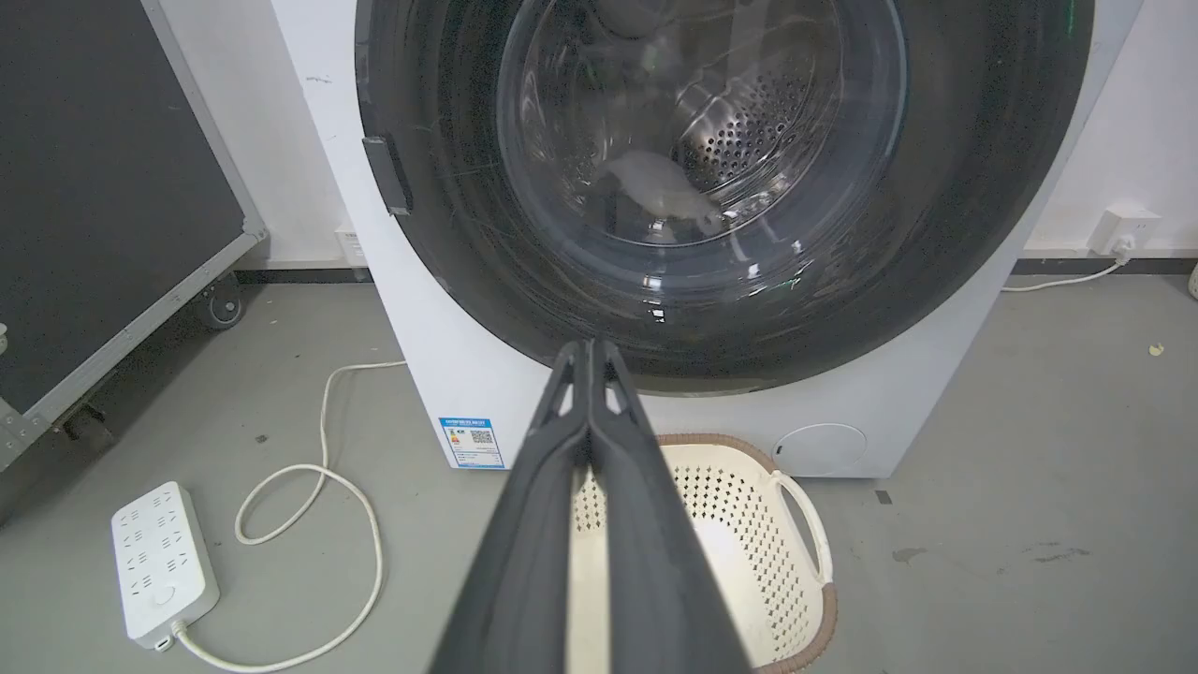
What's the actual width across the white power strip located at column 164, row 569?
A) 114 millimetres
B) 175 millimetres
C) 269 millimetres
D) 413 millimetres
A) 114 millimetres
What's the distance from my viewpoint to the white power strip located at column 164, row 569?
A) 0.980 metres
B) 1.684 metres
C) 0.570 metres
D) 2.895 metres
C) 0.570 metres
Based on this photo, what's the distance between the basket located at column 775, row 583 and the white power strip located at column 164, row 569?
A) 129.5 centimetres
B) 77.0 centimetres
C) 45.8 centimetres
B) 77.0 centimetres
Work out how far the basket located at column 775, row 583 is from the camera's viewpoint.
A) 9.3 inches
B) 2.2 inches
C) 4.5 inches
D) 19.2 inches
D) 19.2 inches
